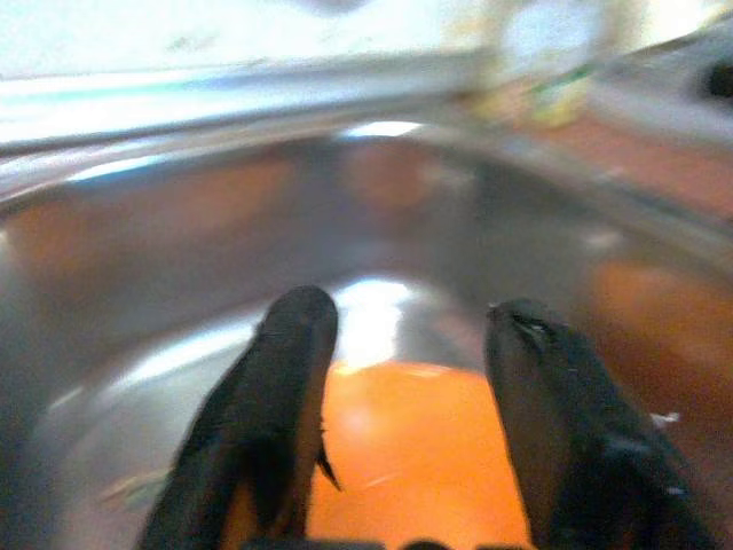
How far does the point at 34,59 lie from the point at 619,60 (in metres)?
0.456

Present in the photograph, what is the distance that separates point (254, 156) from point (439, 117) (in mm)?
141

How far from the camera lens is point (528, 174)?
0.965 feet

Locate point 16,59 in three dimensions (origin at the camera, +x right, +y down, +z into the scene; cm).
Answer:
(-20.8, -12.9, 26.9)

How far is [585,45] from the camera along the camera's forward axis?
0.322 meters

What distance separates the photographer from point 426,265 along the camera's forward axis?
1.235ft

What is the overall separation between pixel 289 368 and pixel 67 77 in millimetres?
312

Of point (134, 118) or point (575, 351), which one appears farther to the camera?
point (134, 118)

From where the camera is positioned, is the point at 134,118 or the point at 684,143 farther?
the point at 684,143

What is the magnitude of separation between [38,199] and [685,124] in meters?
0.414

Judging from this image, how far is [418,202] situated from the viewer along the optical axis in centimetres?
34.5

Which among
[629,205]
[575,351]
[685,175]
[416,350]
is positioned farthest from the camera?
[416,350]

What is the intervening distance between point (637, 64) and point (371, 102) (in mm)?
244

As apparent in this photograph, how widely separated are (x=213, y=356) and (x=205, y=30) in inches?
8.84

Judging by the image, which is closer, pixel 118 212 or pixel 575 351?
pixel 575 351

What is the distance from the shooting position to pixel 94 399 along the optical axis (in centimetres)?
27.3

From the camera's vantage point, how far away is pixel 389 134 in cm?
32.1

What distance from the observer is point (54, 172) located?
0.246 meters

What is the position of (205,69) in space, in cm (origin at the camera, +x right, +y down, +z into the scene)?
(-11.7, -14.7, 32.2)

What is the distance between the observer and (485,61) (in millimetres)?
355

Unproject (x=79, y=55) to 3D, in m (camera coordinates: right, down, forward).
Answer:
(-0.181, -0.138, 0.282)

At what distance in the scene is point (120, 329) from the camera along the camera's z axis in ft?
0.927

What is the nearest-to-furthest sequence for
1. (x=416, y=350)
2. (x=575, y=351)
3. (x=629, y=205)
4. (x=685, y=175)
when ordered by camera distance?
(x=575, y=351), (x=629, y=205), (x=685, y=175), (x=416, y=350)
